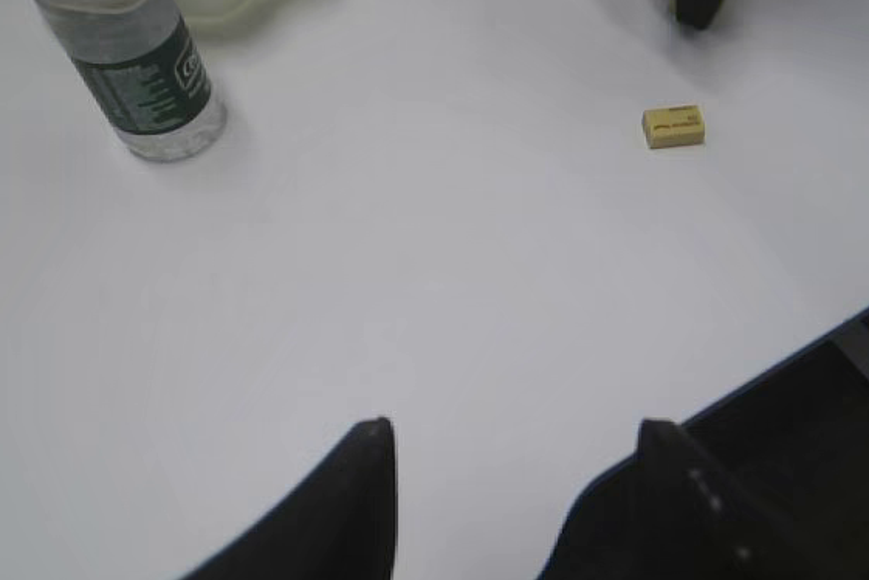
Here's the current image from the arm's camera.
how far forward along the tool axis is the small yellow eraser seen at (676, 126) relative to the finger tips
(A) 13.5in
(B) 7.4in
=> (A)
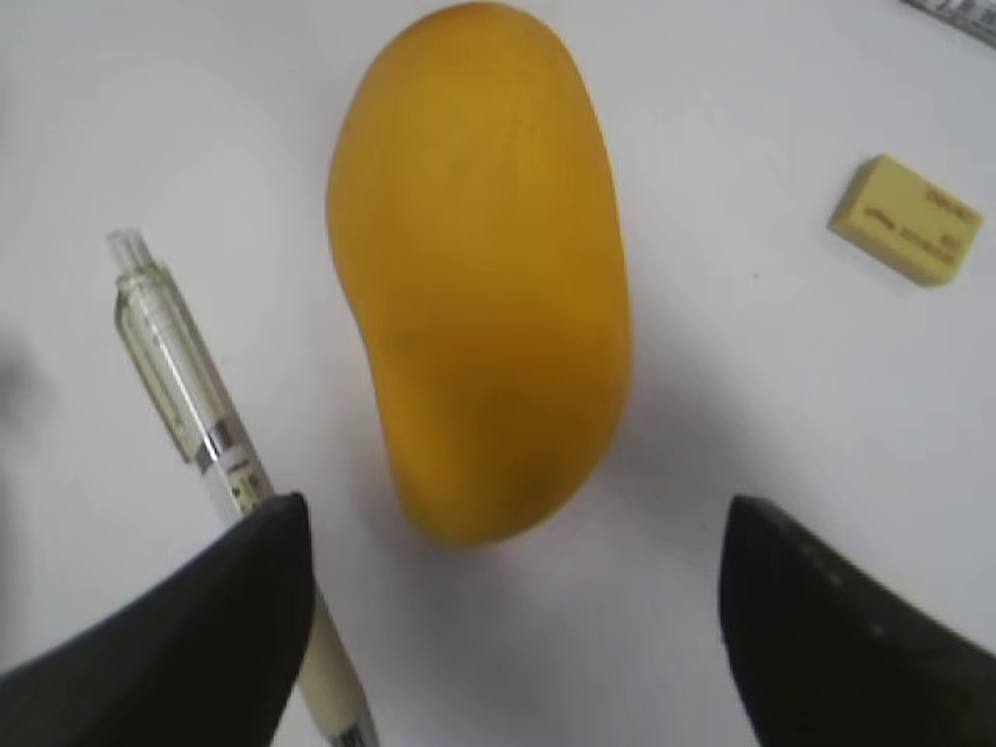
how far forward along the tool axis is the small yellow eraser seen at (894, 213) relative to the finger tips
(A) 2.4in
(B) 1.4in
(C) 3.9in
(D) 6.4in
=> (C)
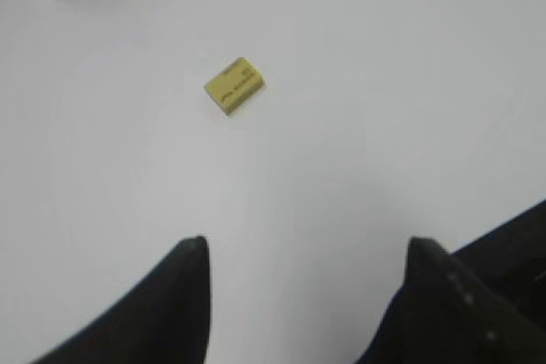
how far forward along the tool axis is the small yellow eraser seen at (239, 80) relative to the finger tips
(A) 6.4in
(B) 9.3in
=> (B)
